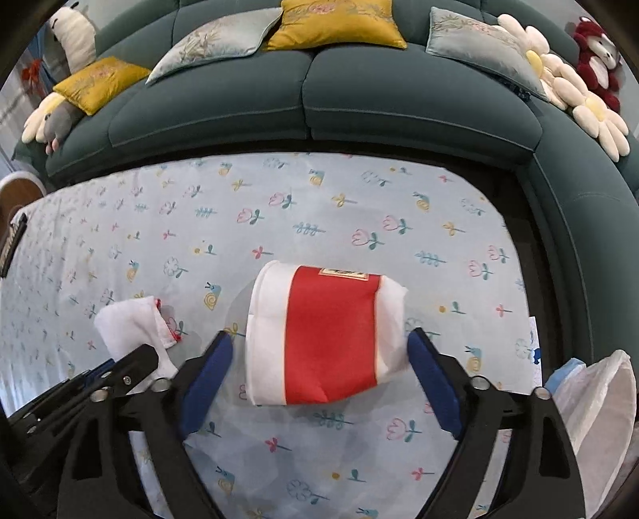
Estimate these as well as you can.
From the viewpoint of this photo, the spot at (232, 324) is 0.161m away.
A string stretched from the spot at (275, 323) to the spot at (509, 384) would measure 0.174m.
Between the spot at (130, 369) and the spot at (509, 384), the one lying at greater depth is the spot at (509, 384).
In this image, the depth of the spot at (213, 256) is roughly 0.185m.
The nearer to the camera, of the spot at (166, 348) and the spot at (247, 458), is the spot at (247, 458).
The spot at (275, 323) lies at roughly 0.125m from the camera.
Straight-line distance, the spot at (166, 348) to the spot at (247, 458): 0.098m.
